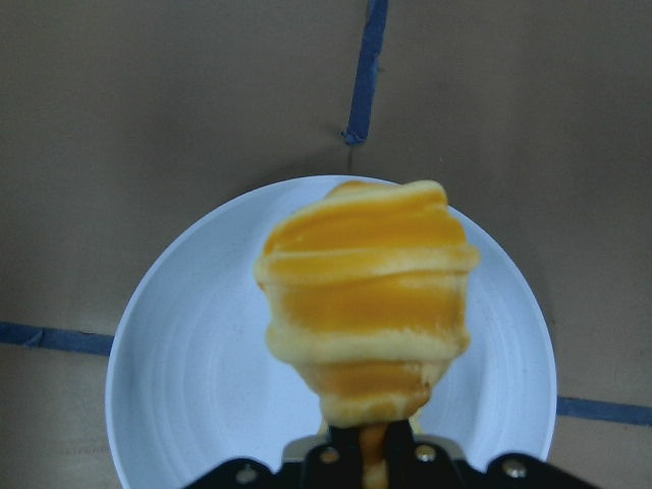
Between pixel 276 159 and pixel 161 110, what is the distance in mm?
59

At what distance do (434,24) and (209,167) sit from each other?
0.129 metres

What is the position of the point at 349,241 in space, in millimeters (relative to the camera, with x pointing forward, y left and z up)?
(135, -5, 0)

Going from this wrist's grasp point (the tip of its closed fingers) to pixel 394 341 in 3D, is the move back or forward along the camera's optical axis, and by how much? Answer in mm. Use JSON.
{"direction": "back", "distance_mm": 31}

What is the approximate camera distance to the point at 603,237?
9.35 inches

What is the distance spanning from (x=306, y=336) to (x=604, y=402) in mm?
195

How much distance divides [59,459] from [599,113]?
31.8cm

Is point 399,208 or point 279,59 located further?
point 279,59

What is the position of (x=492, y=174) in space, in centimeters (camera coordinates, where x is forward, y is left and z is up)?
(23.3, -7.9, 3.3)

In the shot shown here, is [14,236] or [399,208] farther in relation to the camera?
[14,236]

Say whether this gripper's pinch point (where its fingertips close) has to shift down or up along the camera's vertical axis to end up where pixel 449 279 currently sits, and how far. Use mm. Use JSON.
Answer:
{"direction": "up", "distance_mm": 49}

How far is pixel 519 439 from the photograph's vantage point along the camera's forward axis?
0.717 feet

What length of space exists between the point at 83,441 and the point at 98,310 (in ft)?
0.217

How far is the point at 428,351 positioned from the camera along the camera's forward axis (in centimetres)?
13.1

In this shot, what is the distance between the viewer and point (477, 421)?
0.751ft

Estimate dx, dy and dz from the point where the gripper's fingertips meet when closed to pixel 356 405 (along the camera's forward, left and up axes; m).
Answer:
(-0.033, 0.004, 0.016)

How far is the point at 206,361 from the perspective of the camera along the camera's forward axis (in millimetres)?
226

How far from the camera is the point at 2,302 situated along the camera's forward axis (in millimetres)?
226

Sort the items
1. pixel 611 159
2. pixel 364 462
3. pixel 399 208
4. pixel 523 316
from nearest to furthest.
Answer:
pixel 364 462 < pixel 399 208 < pixel 523 316 < pixel 611 159

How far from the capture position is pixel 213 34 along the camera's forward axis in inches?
8.78

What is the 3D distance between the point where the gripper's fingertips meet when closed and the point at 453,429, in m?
0.094

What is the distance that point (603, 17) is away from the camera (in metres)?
0.231

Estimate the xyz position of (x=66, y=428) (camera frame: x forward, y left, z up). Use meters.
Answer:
(0.230, 0.130, -0.092)

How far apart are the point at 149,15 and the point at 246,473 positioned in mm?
208

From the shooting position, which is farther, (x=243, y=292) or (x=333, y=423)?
(x=243, y=292)

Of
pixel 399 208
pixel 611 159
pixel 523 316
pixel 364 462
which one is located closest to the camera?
pixel 364 462

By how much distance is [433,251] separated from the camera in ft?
0.441
